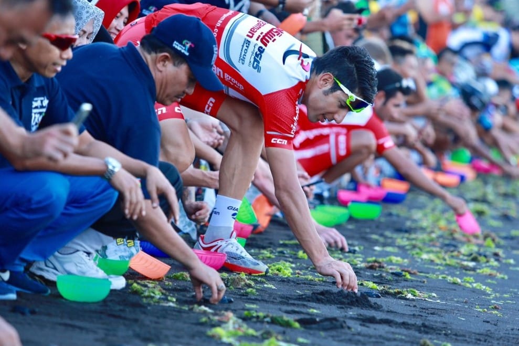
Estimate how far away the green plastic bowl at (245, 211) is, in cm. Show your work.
Endpoints: (246, 197), (246, 223)
Real size ≈ 22.1 cm
Size in the image = 223 - 197 = 26 px
Focal length ≈ 1500 px
Distance from the camera = focal length × real size / size in the image = 1500 × 22.1 / 26 = 1275.0 cm
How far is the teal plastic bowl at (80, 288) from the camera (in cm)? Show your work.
Endpoints: (56, 285), (109, 291)
Real size ≈ 25.1 cm
Size in the image = √((109 - 56)² + (291 - 285)²) = 53 px
Distance from the camera = focal length × real size / size in the image = 1500 × 25.1 / 53 = 710.4 cm
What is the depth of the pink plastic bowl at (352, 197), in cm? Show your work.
Endpoints: (336, 197), (368, 197)
Real size ≈ 36.7 cm
Size in the image = 368 - 336 = 32 px
Distance from the camera = focal length × real size / size in the image = 1500 × 36.7 / 32 = 1720.3 cm
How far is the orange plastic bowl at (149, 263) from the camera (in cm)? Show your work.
Endpoints: (132, 257), (165, 275)
Real size ≈ 21.1 cm
Size in the image = √((165 - 132)² + (275 - 257)²) = 38 px
Distance from the camera = focal length × real size / size in the image = 1500 × 21.1 / 38 = 832.9 cm
